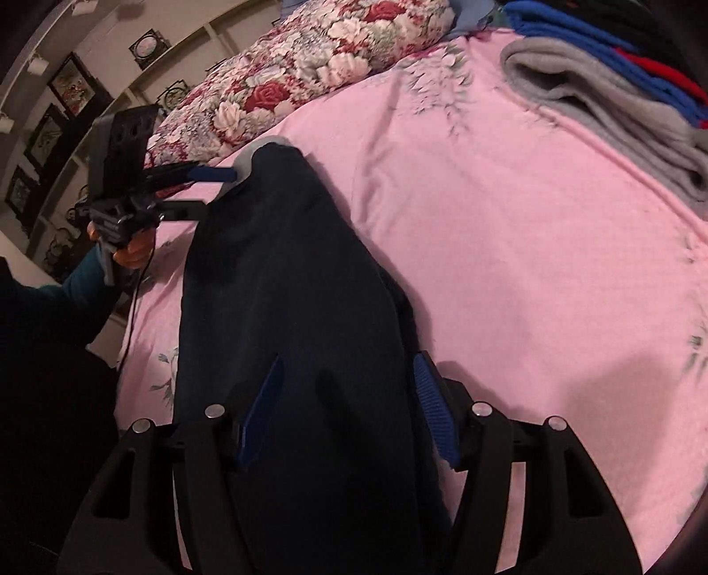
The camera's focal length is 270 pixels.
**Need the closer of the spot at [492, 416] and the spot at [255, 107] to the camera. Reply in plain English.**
The nearer to the camera, of the spot at [492, 416] and the spot at [255, 107], is the spot at [492, 416].

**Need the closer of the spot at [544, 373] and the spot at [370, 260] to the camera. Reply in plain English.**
The nearer to the camera, of the spot at [544, 373] and the spot at [370, 260], is the spot at [544, 373].

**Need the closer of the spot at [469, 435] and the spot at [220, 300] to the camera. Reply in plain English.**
The nearer to the camera, of the spot at [469, 435] and the spot at [220, 300], is the spot at [469, 435].

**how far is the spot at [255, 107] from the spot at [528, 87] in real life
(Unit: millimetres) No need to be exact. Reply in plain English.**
From the spot at [528, 87] to the spot at [255, 107] it is 429 mm.

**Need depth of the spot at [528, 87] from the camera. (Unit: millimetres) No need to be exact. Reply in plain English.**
The distance between the lens and the spot at [528, 87] is 174 mm.

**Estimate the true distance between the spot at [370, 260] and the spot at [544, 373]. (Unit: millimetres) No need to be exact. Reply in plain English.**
Straight-line distance, the spot at [370, 260] to the spot at [544, 373]: 120 mm.

